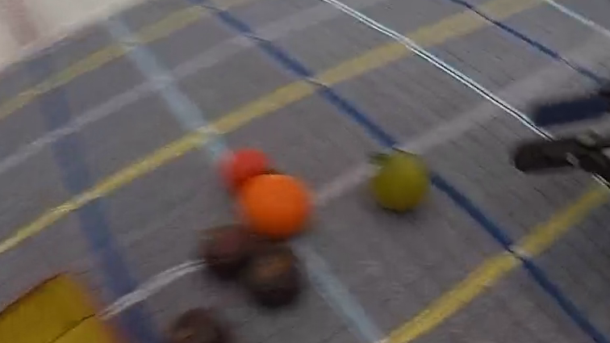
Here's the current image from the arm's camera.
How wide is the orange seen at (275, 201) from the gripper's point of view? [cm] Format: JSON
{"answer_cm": 4.5}
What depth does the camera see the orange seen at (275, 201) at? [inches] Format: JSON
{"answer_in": 11.9}
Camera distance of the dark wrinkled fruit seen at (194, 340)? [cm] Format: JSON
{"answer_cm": 26.4}
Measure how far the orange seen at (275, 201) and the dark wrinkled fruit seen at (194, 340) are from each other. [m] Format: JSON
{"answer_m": 0.099}
